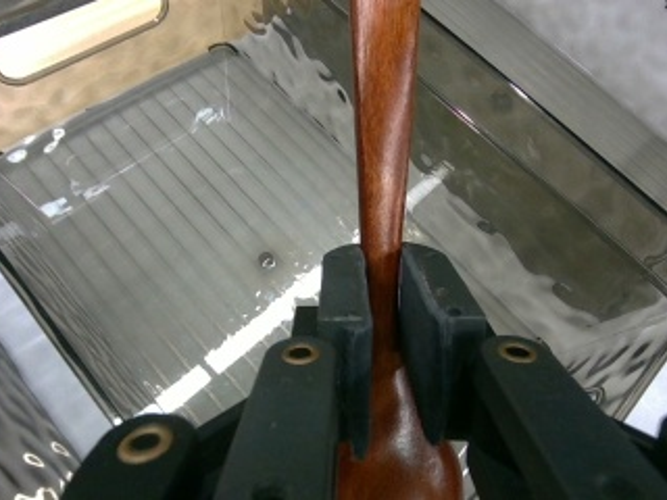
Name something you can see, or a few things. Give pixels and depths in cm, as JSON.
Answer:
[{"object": "wooden spoon", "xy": [382, 157], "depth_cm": 8.8}]

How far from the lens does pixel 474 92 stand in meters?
0.190

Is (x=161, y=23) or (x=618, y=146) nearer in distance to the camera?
(x=161, y=23)

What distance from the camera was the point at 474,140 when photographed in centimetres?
17.7

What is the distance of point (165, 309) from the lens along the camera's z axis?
0.202 meters

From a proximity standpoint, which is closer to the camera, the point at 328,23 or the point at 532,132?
the point at 532,132

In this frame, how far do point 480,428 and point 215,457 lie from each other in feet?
0.134

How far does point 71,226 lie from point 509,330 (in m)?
0.214

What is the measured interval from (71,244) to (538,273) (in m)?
0.212

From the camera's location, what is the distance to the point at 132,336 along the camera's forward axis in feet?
0.642

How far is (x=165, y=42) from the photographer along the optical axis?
245 millimetres

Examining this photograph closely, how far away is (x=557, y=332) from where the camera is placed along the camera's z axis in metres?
0.211

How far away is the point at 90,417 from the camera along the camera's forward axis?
18.1 cm

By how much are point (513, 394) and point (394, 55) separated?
6.4 centimetres

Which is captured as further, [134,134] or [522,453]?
[134,134]

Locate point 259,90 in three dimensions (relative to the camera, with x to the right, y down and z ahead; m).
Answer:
(-0.042, -0.091, 0.260)

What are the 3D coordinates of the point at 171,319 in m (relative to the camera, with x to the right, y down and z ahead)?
(-0.071, 0.031, 0.201)

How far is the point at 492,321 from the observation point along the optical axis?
219mm
